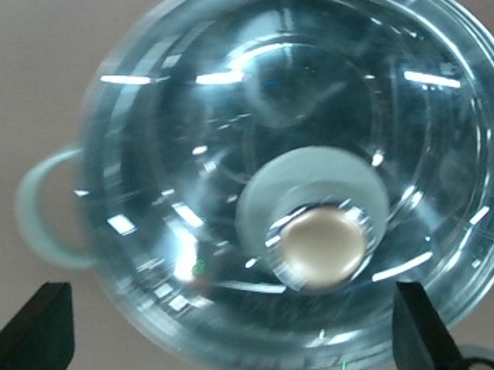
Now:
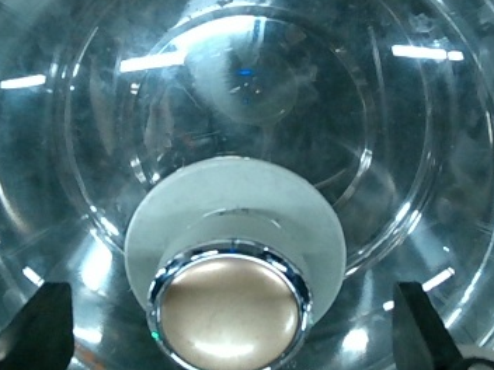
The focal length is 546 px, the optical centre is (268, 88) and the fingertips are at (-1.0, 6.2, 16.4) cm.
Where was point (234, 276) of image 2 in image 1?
[328, 223]
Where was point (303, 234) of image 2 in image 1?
[365, 198]
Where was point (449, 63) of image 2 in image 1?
[448, 88]
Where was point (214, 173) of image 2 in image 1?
[307, 156]
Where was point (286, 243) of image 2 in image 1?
[358, 201]
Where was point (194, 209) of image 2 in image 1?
[294, 180]
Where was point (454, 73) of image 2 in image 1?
[451, 96]
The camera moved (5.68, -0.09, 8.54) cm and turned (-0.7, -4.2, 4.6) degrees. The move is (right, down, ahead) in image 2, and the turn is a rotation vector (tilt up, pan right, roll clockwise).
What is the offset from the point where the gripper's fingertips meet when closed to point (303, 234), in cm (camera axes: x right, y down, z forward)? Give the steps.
Match in image 1: (365, 198)
Lens distortion: small
With the camera's turn undone = (365, 198) rotated by (0.7, 4.2, -4.6) degrees = (415, 183)
Parallax in x = 415 - 303 = 112 px
Pixels from centre = 415 - 268 = 147 px
Depth = (focal length * move right - pixels from centre * move ahead) / parallax = (546 * 5.68 - 147 * 8.54) / 112 = (3101.28 - 1255.38) / 112 = 1845.9 / 112 = 16.5 cm
Right of the camera = (x - centre x) * depth / focal length = (303 - 268) * 16.5 / 546 = 1.1 cm
Down from the camera = (y - centre y) * depth / focal length = (234 - 88) * 16.5 / 546 = 4.4 cm
Offset = (right, down, depth) - fingertips = (1.1, 4.4, 16.5) - (-1.0, 6.2, 16.4) = (2.1, -1.8, 0.1) cm
Would closing now pinch that exact spot? maybe
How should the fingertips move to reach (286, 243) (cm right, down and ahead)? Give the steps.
Match in image 1: (358, 201)
Lens distortion: small
With the camera's turn undone = (358, 201) rotated by (0.7, 4.2, -4.6) degrees = (408, 186)
Parallax in x = 408 - 286 = 122 px
Pixels from centre = 408 - 268 = 140 px
Depth = (focal length * move right - pixels from centre * move ahead) / parallax = (546 * 5.68 - 140 * 8.54) / 122 = (3101.28 - 1195.6) / 122 = 1905.68 / 122 = 15.6 cm
Right of the camera = (x - centre x) * depth / focal length = (286 - 268) * 15.6 / 546 = 0.5 cm
Down from the camera = (y - centre y) * depth / focal length = (243 - 88) * 15.6 / 546 = 4.4 cm
Offset = (right, down, depth) - fingertips = (0.5, 4.4, 15.6) - (-1.0, 6.2, 16.4) = (1.5, -1.8, -0.8) cm
Would closing now pinch that exact spot? no
